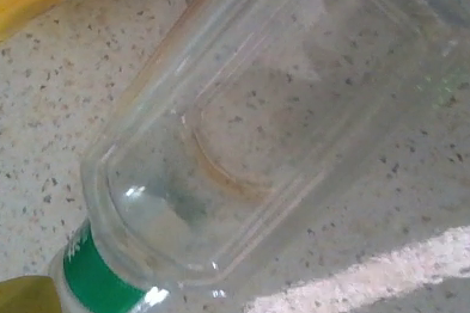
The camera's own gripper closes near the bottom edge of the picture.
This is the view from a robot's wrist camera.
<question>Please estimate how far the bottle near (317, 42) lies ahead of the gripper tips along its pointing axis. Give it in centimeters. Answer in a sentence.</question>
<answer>Along where the gripper points, the separation between its tips and the bottle near (317, 42) is 2.6 centimeters.</answer>
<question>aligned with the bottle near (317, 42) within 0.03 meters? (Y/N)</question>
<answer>N</answer>
